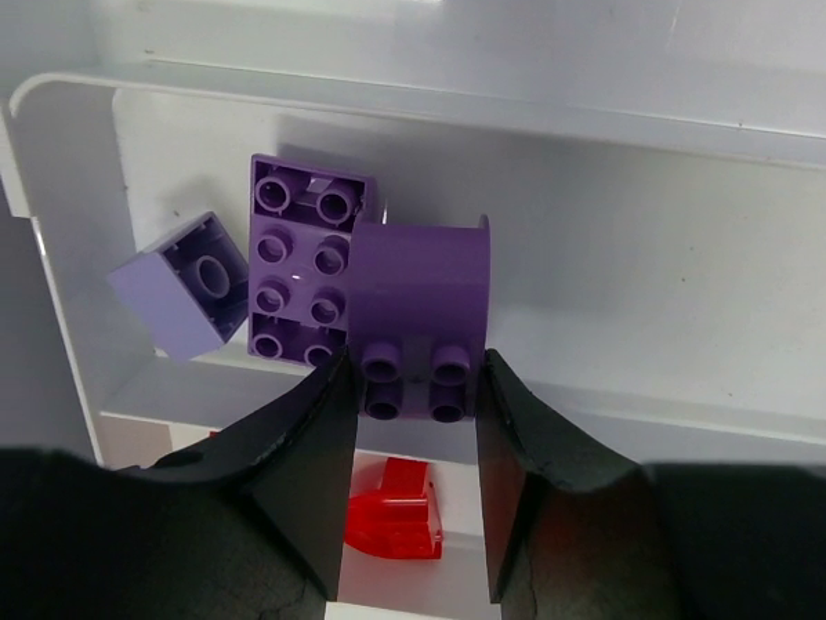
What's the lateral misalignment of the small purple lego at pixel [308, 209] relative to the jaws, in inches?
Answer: Left 1.2in
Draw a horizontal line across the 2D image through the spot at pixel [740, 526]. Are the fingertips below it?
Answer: No
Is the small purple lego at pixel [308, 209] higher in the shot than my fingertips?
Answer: Yes
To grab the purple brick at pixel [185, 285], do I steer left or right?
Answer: Left
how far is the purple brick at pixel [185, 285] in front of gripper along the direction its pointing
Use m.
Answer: 0.014m
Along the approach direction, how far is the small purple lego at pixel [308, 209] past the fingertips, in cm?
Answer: 3.0cm
